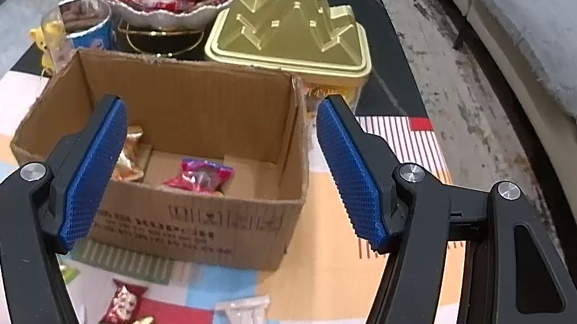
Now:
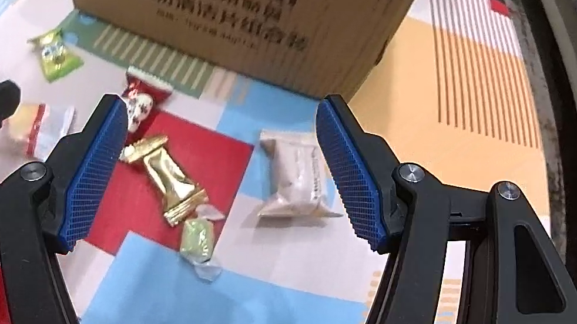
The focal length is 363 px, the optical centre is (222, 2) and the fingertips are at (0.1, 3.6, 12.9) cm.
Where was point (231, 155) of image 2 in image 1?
[199, 320]
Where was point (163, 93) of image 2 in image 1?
[141, 288]
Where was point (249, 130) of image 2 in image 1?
[208, 301]
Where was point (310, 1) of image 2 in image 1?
[223, 236]
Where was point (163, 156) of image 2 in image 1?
out of view
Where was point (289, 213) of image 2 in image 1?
out of view
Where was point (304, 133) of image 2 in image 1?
[246, 297]
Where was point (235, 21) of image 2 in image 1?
[177, 244]
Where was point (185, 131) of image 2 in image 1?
[164, 309]
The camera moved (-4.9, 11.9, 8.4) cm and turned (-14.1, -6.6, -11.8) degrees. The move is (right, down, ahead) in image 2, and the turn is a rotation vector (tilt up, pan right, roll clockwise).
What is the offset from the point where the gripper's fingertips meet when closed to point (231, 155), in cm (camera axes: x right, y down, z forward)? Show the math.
In image 1: (199, 320)
Lens distortion: too large to triangulate
Estimated depth ~ 22.0 cm
Right of the camera ~ 0.6 cm
Down from the camera ~ 9.9 cm
Offset = (right, down, depth) - fingertips = (0.6, 9.9, 22.0) - (0.1, 3.6, 12.9) = (0.5, 6.3, 9.1) cm
Between the fingers? no
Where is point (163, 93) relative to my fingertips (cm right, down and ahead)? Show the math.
In image 1: (141, 288)
Lens distortion: too large to triangulate
Estimated depth ~ 23.5 cm
Right of the camera ~ -3.9 cm
Down from the camera ~ 6.1 cm
Offset = (right, down, depth) - fingertips = (-3.9, 6.1, 23.5) - (0.1, 3.6, 12.9) = (-4.0, 2.5, 10.6) cm
Between the fingers? no
